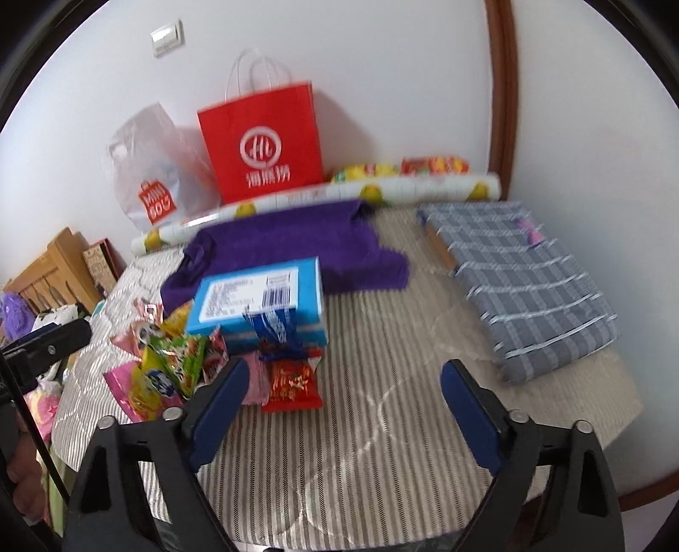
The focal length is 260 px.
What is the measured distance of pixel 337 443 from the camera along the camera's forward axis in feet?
0.678

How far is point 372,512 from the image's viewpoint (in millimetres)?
156

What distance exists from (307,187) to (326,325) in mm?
317

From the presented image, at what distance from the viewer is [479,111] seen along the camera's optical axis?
19.58 inches

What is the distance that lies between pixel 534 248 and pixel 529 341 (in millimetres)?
201

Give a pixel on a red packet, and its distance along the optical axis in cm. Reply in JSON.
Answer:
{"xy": [293, 382], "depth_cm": 22.5}

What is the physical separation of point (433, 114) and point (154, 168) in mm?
655

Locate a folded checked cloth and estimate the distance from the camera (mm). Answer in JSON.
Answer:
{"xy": [531, 280], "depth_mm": 294}

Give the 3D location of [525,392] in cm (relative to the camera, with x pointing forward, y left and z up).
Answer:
(20.9, -18.9, -10.8)

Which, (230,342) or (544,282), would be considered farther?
(544,282)

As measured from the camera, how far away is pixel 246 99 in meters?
0.370

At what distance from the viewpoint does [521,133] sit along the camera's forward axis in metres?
0.460

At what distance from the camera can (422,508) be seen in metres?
0.153

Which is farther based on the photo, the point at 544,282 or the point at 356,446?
the point at 544,282

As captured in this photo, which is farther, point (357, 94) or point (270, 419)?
point (357, 94)

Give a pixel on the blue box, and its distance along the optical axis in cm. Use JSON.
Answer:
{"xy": [259, 297], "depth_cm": 26.7}

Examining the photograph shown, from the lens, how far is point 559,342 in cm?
21.8

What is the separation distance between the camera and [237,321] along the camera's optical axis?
0.251 meters

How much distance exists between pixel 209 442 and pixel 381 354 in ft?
0.730

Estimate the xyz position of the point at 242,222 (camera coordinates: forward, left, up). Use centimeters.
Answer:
(47.7, 20.3, 13.2)
